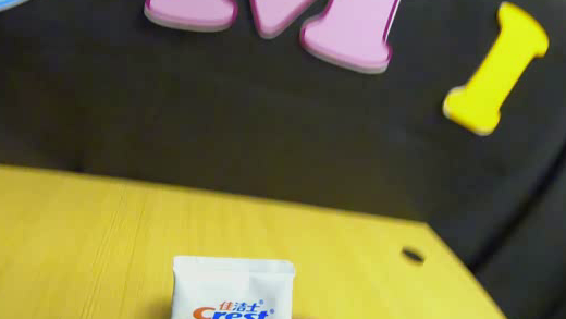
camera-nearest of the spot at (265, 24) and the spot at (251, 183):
spot at (265, 24)
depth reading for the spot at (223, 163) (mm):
571
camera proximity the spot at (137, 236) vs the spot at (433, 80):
spot at (137, 236)
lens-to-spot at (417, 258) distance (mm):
604
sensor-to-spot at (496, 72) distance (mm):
546
